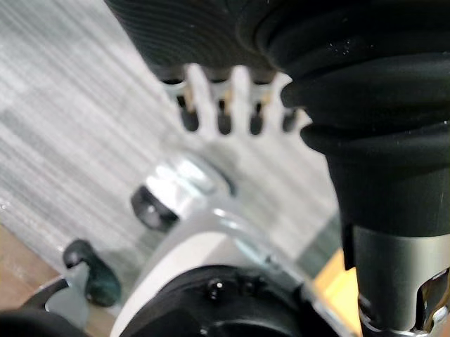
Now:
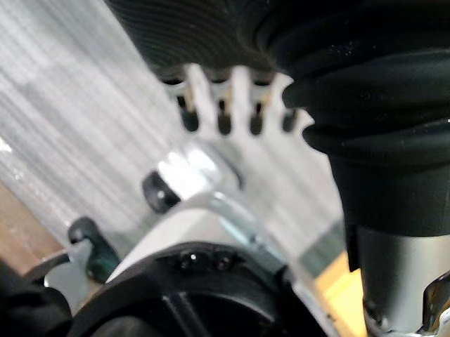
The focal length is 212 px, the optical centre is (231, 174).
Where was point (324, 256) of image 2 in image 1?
[323, 253]
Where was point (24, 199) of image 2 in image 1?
[14, 228]
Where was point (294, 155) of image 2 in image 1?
[283, 156]
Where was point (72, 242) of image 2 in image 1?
[68, 267]
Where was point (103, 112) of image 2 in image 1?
[86, 132]
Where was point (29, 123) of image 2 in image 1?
[11, 150]
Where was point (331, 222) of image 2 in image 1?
[327, 217]
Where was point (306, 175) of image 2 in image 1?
[297, 175]
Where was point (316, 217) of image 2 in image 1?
[312, 216]
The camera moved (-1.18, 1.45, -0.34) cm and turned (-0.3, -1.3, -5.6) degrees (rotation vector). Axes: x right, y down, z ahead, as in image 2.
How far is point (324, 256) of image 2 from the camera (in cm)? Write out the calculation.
Match in image 1: (323, 253)
Lens distortion: small
Corrected for the turn = (323, 253) rotated by (0.3, 1.3, 5.6) degrees = (320, 261)
Disparity in y = 261 - 256 = 5 px, too small to triangulate
Depth by eye ≈ 65.2 cm
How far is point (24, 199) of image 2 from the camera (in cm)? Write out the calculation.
Match in image 1: (14, 228)
Lens distortion: small
Corrected for the turn = (14, 228) rotated by (0.3, 1.3, 5.6) degrees = (20, 205)
Disparity in y = 205 - 199 = 6 px, too small to triangulate
Depth by eye ≈ 52.2 cm
